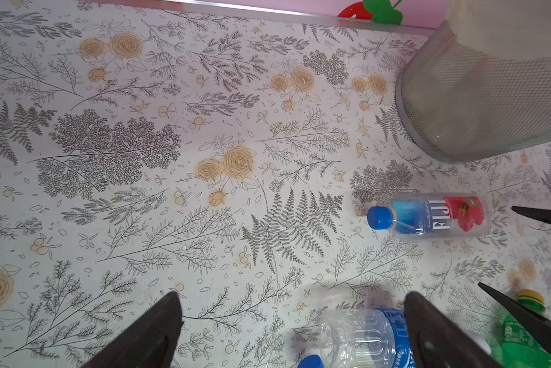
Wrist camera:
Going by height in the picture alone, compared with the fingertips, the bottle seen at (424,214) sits higher.
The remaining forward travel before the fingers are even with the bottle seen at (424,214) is 182 mm.
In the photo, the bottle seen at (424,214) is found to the right of the gripper.
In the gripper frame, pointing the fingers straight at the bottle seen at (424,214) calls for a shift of 168 mm to the right and 97 mm down.
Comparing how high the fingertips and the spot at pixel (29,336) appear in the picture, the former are higher.
